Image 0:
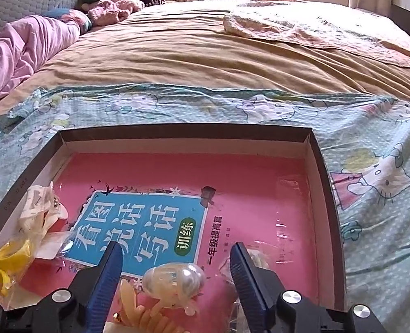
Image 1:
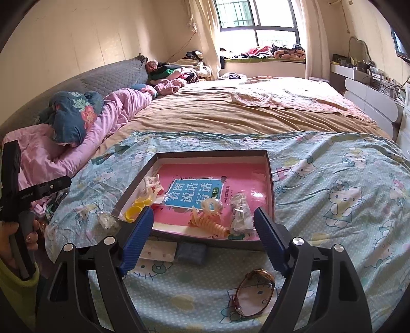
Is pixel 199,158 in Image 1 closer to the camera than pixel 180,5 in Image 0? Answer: Yes
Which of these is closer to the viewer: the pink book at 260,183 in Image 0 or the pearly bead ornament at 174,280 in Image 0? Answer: pearly bead ornament
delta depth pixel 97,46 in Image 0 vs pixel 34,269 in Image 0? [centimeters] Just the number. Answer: 61.9
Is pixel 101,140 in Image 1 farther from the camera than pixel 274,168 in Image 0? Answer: Yes
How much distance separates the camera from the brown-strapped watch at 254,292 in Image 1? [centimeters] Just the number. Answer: 15.9
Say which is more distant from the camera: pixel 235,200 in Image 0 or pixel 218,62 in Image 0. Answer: pixel 218,62 in Image 0
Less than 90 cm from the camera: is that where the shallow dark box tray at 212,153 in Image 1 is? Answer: Yes
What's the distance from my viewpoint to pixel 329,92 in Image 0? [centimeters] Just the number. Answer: 35.0
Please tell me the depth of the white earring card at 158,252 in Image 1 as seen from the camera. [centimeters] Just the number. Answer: 22.7
